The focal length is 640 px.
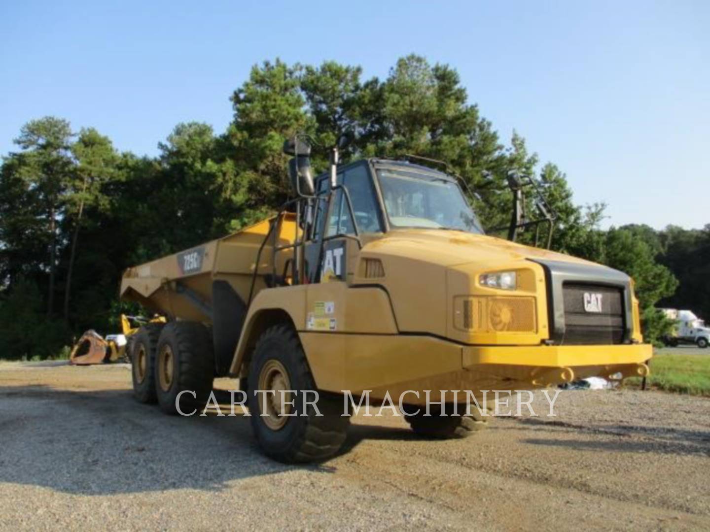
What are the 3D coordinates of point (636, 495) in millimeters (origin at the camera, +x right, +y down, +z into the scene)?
(2152, 1753, 4875)

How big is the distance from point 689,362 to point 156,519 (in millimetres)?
20699

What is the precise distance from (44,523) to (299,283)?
298 centimetres

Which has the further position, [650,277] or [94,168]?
[94,168]

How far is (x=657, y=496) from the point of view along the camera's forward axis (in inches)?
191

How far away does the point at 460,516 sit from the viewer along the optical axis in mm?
4359

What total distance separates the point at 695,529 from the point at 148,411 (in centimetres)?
699

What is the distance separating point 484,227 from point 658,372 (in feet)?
33.1

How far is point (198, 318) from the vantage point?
9406 mm

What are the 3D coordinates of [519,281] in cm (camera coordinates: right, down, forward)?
(114, 10, 443)

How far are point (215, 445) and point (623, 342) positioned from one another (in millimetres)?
4091

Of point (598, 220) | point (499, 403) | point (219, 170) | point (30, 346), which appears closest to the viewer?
point (499, 403)

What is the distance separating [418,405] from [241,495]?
1973 mm

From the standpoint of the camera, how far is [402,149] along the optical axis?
2620 cm

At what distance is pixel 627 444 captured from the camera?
6695 millimetres

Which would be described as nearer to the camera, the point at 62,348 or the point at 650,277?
the point at 650,277

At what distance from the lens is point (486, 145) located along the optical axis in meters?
27.6

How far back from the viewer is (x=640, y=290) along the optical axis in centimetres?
2292

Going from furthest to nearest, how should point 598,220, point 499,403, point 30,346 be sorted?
point 30,346, point 598,220, point 499,403

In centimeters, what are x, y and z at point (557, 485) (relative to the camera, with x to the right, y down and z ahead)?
(164, 178, 516)

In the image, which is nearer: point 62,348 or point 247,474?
point 247,474

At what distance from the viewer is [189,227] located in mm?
32156

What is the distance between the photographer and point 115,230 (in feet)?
151
